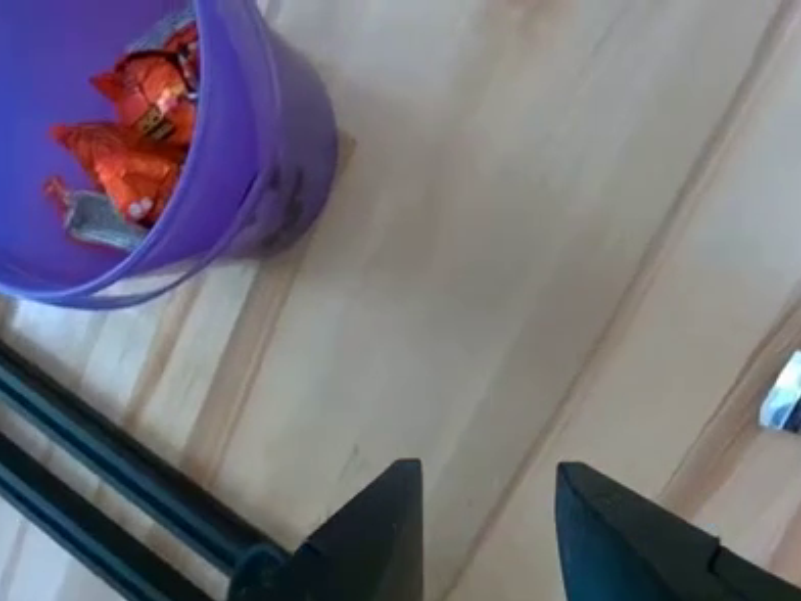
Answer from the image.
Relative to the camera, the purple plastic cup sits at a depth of 26.9 centimetres.
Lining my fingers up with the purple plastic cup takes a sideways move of 18.7 centimetres to the left.
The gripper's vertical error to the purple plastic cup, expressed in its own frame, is 8.5 centimetres up.
